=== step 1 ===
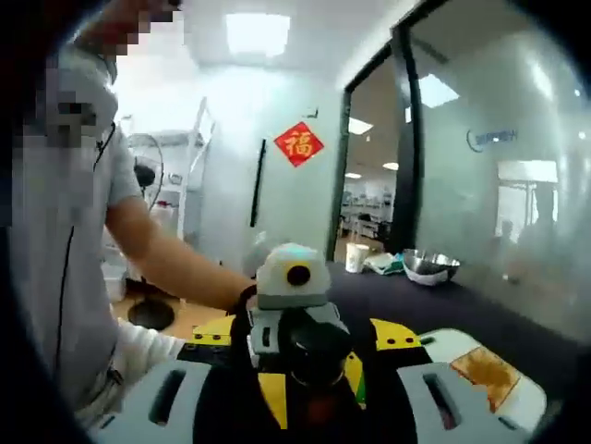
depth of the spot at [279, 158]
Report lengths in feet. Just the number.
5.3
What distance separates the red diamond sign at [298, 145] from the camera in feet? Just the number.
5.4
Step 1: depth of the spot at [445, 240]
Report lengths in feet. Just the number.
2.1
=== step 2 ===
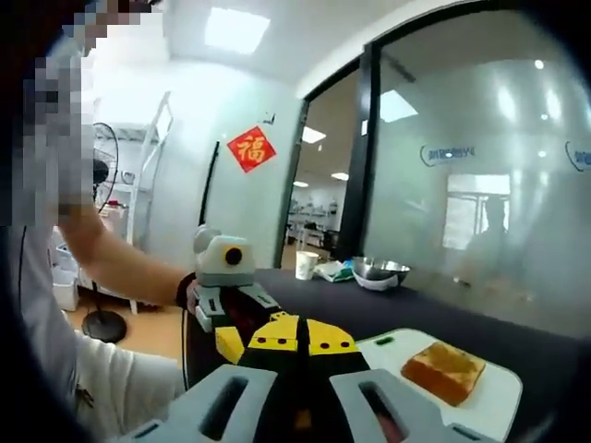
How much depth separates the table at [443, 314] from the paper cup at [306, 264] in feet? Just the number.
0.7
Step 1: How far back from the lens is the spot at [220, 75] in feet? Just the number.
4.6
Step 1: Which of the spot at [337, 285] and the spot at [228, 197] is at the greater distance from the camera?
spot at [228, 197]
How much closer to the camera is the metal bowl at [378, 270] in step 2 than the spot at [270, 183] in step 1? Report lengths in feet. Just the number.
3.5
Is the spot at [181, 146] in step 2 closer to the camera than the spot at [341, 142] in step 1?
yes
